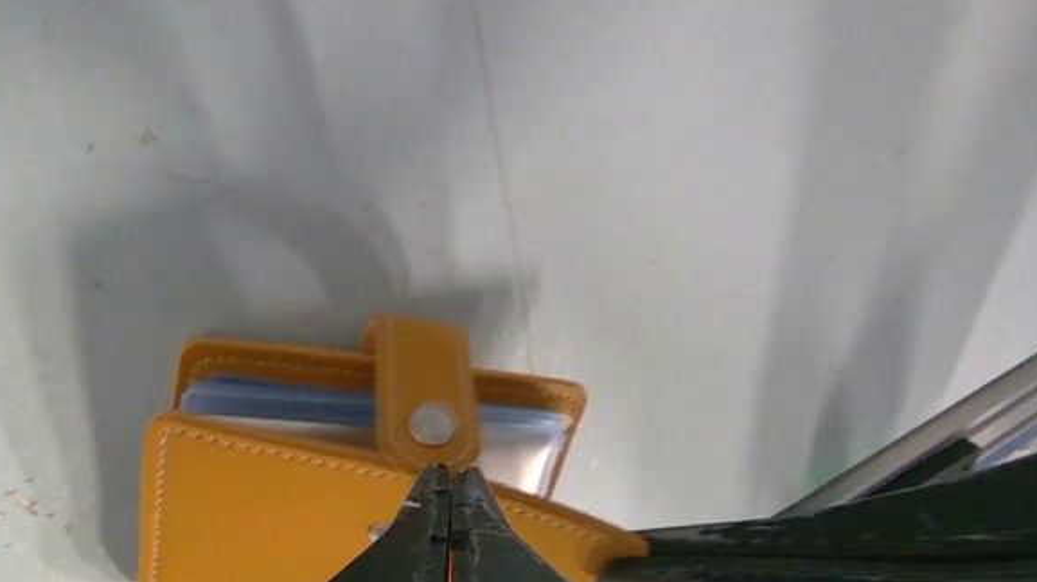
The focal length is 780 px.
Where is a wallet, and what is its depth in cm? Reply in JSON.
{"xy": [293, 442], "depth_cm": 14.7}
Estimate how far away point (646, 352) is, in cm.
24.9
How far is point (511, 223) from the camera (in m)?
0.193
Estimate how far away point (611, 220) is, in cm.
21.0
